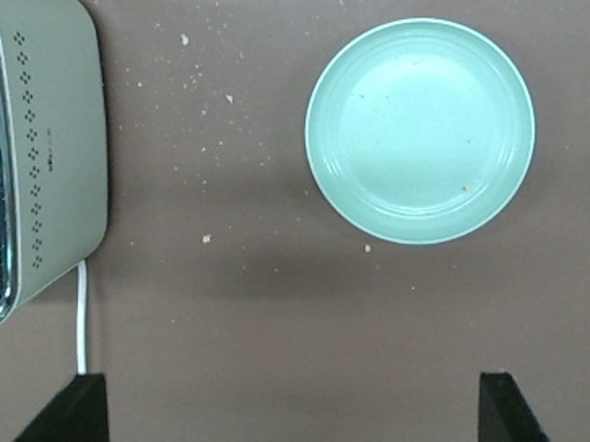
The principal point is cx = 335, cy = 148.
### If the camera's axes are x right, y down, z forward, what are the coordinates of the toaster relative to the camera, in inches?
[-8.2, -0.2, 17.9]

